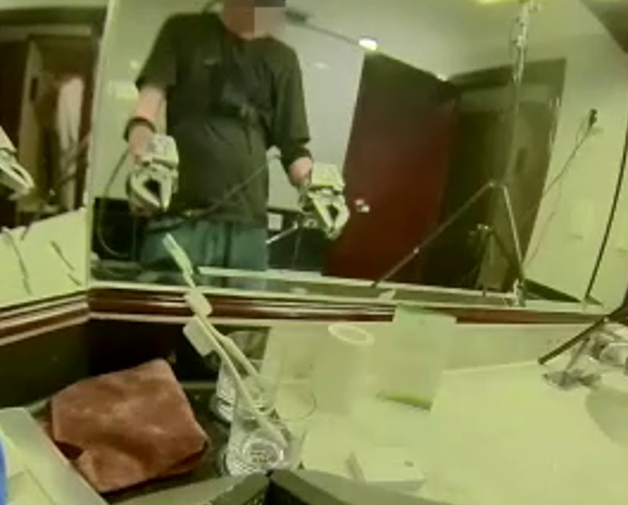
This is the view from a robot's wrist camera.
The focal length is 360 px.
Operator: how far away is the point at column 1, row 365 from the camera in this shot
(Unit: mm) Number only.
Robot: 266
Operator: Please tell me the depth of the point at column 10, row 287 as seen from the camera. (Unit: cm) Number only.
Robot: 27.3
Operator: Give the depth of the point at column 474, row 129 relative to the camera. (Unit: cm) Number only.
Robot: 211.2
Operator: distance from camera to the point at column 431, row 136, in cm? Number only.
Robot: 216.7
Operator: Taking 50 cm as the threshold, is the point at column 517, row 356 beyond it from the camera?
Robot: yes
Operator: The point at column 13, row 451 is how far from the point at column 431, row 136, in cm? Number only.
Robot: 235.8
